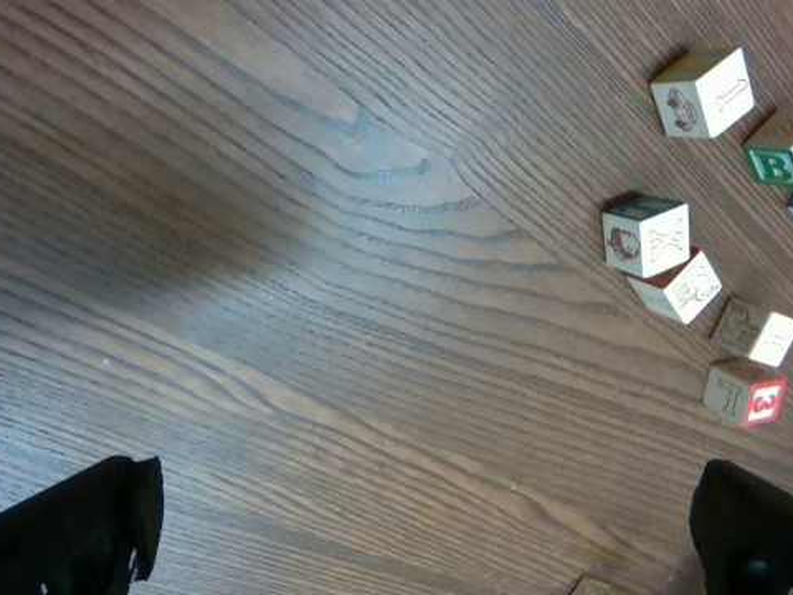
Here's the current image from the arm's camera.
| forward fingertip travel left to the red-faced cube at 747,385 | 20.0cm |
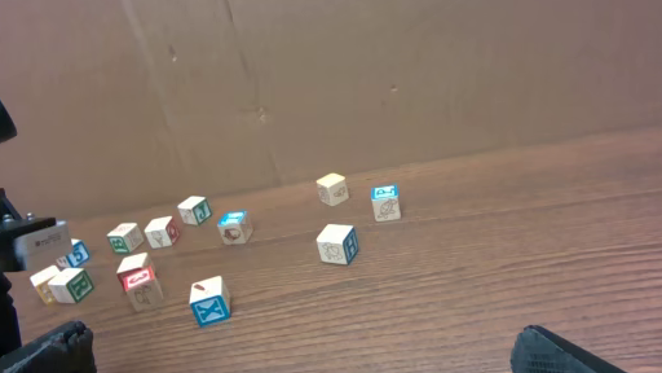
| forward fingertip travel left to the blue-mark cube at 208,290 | 25.0cm |
